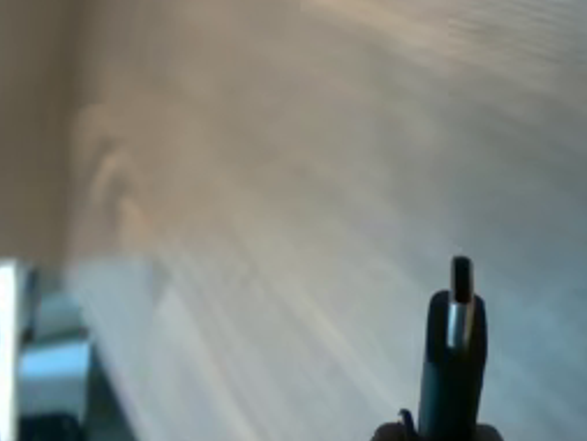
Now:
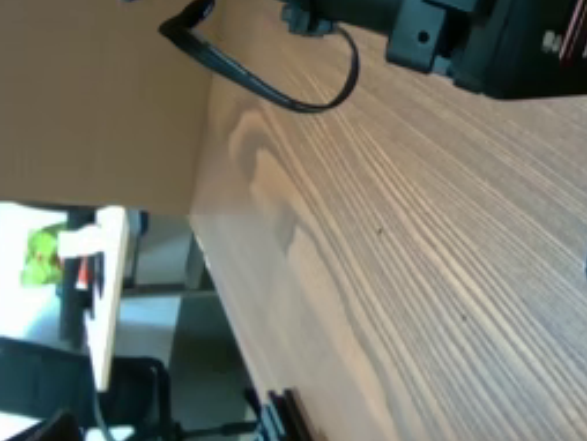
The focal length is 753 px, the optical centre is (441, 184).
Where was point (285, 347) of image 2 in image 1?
[168, 410]
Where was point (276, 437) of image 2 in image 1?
out of view
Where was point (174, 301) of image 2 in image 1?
[81, 348]
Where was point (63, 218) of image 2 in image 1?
out of view
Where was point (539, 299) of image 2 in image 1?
[404, 350]
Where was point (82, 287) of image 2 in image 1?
out of view
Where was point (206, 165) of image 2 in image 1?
[74, 214]
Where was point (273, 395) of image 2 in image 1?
out of view
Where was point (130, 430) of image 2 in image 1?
out of view
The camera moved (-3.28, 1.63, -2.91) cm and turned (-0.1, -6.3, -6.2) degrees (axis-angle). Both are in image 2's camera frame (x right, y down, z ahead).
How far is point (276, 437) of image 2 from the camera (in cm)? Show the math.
In image 1: out of view, so can't triangulate
Depth by eye ≈ 54.8 cm
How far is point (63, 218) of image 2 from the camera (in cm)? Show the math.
In image 1: out of view, so can't triangulate
Depth by eye ≈ 241.9 cm
